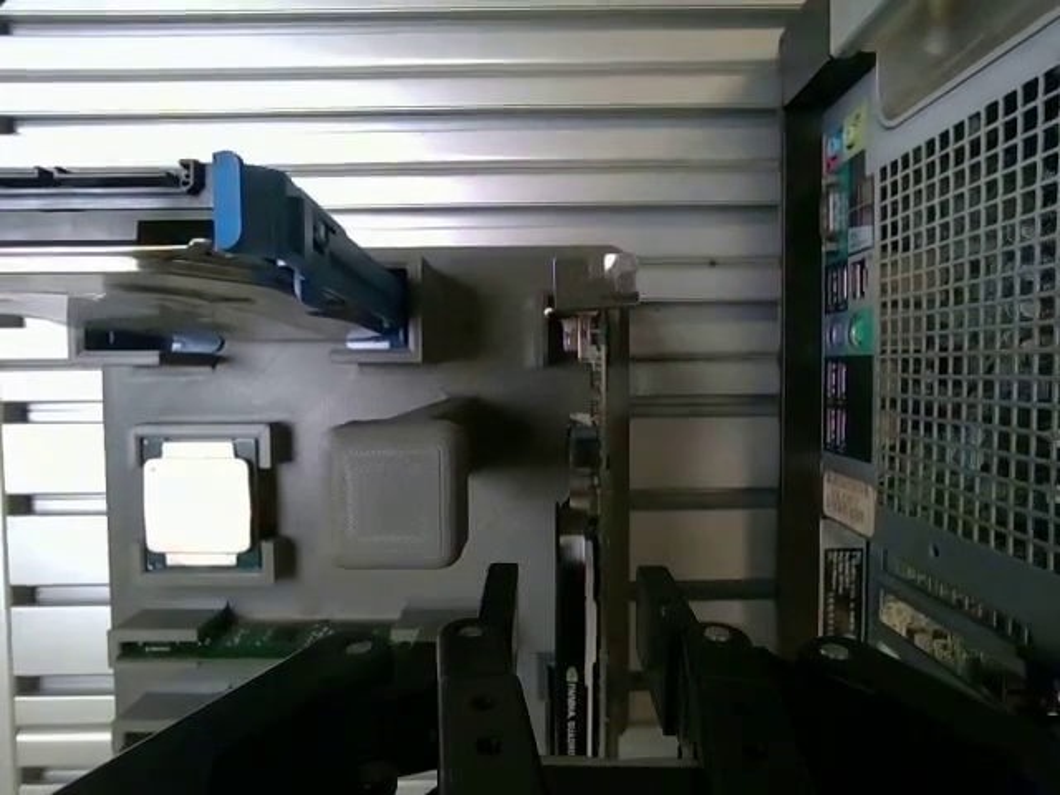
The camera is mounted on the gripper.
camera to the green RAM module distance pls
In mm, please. 258mm or so.
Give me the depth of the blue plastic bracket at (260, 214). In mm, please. The depth is 111mm.
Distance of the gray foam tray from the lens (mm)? Roughly 267mm.
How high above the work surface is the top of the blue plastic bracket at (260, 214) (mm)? Its top is 169mm up.
